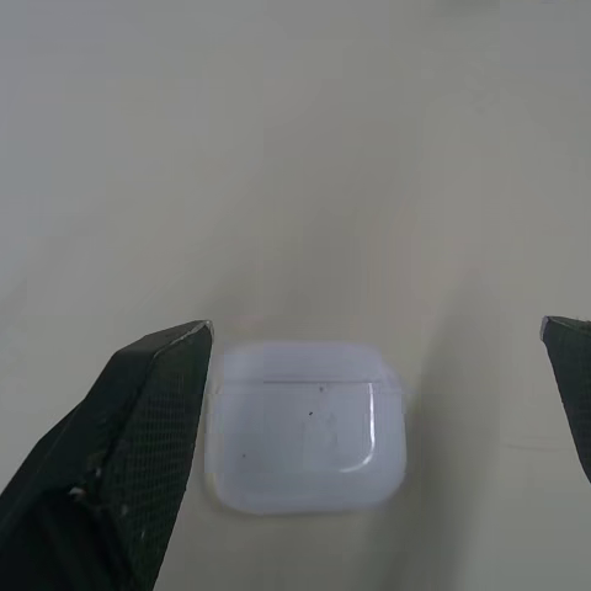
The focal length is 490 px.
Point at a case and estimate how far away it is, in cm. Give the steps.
Pixel: (308, 425)
Opposite edges: (305, 342), (305, 511)
Span in the image = 511 − 342 = 169 px
Physical span ≈ 4.8 cm
Depth = focal length × physical span ÷ span in the image = 490 × 4.8 ÷ 169 = 13.9 cm
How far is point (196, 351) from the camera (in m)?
0.091
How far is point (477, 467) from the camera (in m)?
0.143
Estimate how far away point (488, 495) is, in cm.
13.9
